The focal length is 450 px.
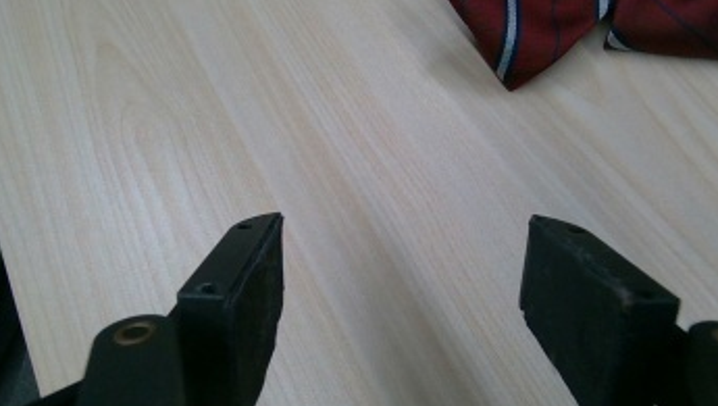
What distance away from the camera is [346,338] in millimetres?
159

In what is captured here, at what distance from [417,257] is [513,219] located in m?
0.038

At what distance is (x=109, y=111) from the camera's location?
0.655ft

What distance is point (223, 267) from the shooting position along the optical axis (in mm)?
77

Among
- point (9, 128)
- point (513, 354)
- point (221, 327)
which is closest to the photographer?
point (221, 327)

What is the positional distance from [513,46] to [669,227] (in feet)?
0.288

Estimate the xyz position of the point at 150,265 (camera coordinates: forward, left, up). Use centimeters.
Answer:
(17.4, 8.1, -2.4)

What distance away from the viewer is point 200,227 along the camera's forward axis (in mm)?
177

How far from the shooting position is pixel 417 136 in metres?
0.183

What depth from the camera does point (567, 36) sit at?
176 mm

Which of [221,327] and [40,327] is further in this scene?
[40,327]

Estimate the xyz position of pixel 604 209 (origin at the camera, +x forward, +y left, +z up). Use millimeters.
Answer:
(167, -91, -2)

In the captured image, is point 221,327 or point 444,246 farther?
point 444,246

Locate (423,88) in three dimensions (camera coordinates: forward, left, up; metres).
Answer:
(0.190, -0.027, 0.048)

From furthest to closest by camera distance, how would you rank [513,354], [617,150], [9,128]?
[9,128] > [617,150] > [513,354]

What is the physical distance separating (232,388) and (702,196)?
0.177m

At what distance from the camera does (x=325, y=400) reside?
15.3cm

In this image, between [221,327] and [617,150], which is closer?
[221,327]

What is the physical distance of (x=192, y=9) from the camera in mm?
215

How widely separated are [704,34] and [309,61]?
0.515ft

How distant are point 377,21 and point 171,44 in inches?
3.75

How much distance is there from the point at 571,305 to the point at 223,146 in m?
0.149

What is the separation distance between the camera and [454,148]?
0.180m
